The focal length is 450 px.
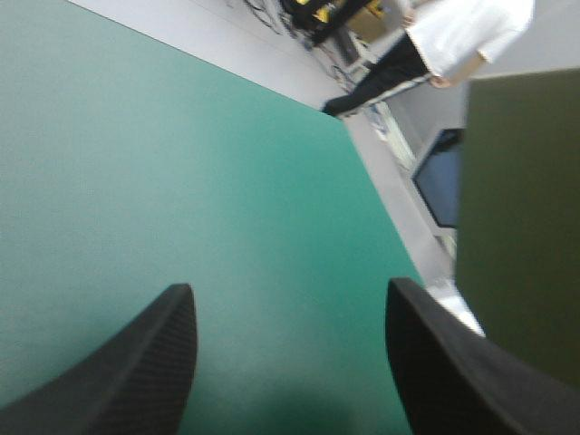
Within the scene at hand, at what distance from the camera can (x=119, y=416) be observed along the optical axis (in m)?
0.071

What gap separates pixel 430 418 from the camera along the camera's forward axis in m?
0.089

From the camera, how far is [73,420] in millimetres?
63

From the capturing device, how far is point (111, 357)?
0.082 m

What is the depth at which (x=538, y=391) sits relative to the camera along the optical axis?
6.7 cm

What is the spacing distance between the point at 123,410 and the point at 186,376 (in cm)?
3.7

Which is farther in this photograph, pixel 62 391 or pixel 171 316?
pixel 171 316

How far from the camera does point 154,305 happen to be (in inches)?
4.04

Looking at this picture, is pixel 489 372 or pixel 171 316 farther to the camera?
pixel 171 316

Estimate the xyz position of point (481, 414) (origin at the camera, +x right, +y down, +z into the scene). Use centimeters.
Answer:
(2.8, 3.2, 6.6)

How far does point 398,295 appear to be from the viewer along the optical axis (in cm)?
10.7

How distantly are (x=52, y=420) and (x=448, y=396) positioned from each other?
63 millimetres

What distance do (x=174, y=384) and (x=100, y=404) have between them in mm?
34

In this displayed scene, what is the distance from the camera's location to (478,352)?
0.263ft

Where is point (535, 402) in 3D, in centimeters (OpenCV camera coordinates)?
(3.5, 2.9, 6.4)
